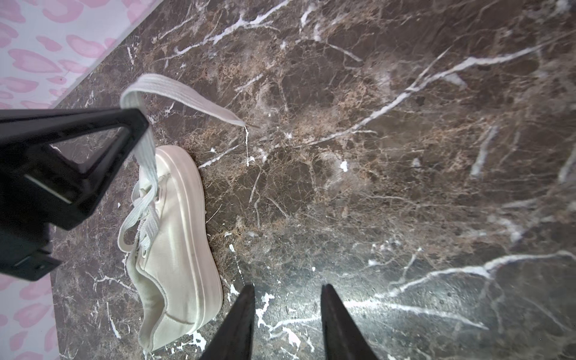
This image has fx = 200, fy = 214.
<question>In the actual world, the spot at x=458, y=102 is how far from the spot at x=252, y=16, in inches? Answer in JSON.</question>
<answer>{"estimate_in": 10.3}</answer>
<question>please estimate depth for the spot at x=370, y=302
I need it in inches. Answer in JSON.</question>
<answer>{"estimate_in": 8.5}</answer>
<question>what depth is the spot at x=233, y=191 at
I need it in inches. Answer in JSON.</question>
<answer>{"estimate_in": 11.4}</answer>
<question>how far away is the spot at x=420, y=127 from the camera in this shot
I need it in inches. Answer in JSON.</question>
<answer>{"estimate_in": 7.7}</answer>
<question>distance from camera to the spot at x=520, y=159, in inches? Answer in JSON.</question>
<answer>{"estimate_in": 6.6}</answer>
<question>how far away is the spot at x=482, y=39 from the spot at x=420, y=127
I need it in inches. Answer in JSON.</question>
<answer>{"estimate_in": 3.2}</answer>
<question>What's the distance from my viewpoint to the spot at x=252, y=16, in inches? Answer in JSON.</question>
<answer>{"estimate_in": 10.7}</answer>
<question>distance between the spot at x=233, y=191 and the spot at x=370, y=302, in inches? Answer in JSON.</question>
<answer>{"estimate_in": 8.3}</answer>
